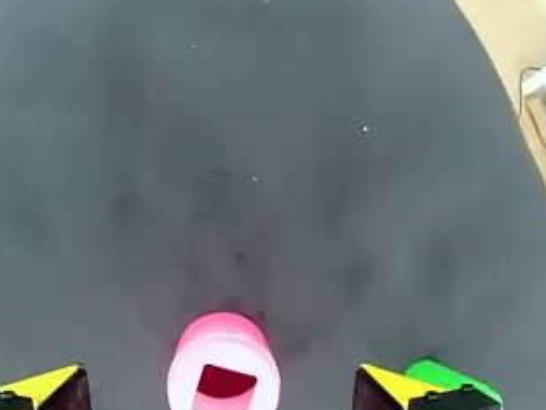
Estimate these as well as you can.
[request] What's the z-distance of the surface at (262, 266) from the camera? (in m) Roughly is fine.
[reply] Estimated at 0.15 metres.
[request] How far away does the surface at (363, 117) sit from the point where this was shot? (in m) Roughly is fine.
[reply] 0.17 metres, roughly.
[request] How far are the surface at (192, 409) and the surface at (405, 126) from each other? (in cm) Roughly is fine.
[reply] Best guess: 16 centimetres.
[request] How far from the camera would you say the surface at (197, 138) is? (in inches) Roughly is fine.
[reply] Looks like 6 inches.
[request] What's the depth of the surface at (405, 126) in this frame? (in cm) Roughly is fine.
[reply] Around 17 centimetres.
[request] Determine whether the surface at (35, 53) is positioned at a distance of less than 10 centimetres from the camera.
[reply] no
